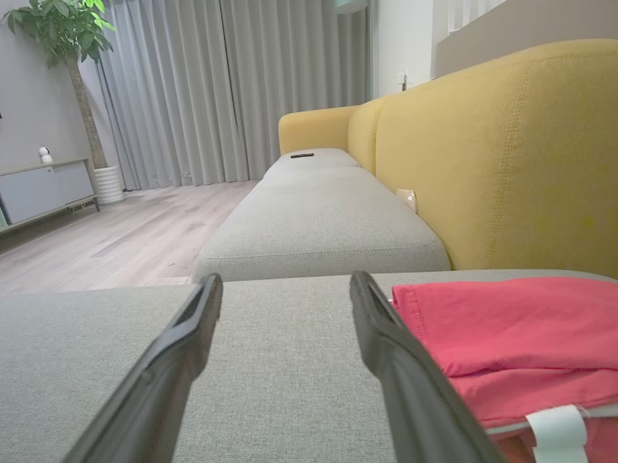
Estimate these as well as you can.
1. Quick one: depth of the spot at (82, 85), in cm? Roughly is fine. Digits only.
291
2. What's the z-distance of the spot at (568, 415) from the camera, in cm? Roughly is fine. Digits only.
17
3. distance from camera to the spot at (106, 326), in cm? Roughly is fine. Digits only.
35
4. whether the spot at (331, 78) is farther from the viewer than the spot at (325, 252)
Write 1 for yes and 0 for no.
1
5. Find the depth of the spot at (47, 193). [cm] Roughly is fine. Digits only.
226
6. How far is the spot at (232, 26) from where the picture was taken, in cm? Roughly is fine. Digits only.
340
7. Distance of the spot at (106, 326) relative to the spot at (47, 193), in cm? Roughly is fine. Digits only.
262
